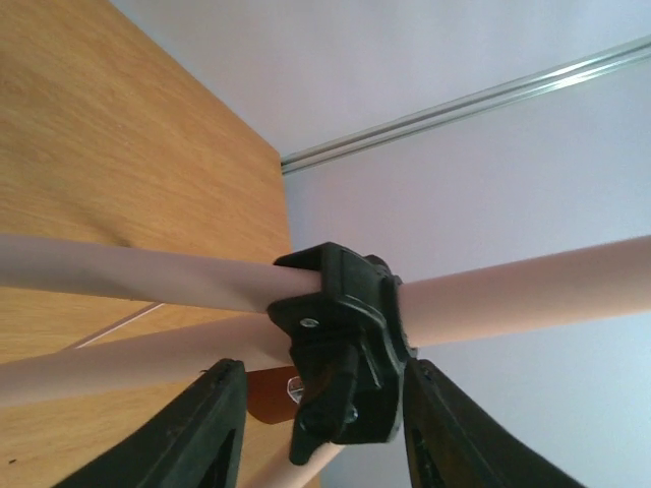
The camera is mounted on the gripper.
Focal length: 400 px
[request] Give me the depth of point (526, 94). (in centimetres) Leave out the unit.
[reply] 70.1
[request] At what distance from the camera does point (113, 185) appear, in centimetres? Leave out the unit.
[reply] 39.1
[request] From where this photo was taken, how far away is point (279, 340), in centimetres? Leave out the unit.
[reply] 12.0
